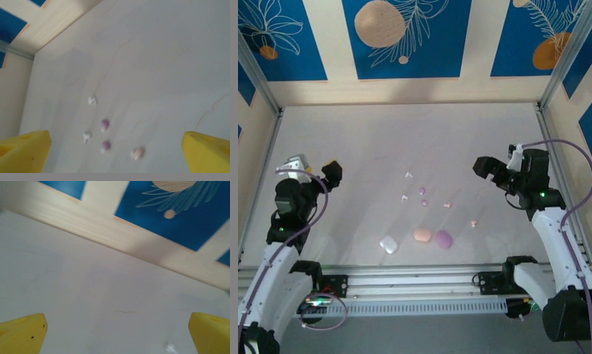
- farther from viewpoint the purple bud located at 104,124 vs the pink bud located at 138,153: The purple bud.
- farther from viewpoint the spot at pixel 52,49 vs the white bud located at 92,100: The spot at pixel 52,49.
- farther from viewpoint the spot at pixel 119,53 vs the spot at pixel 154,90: The spot at pixel 119,53.
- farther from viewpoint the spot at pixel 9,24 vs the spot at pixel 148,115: The spot at pixel 9,24.
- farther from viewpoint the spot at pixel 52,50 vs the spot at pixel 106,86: The spot at pixel 52,50.
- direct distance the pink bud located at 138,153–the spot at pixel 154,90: 5.2 inches.
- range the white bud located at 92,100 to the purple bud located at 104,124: 3.1 inches.
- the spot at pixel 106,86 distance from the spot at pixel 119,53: 3.8 inches.
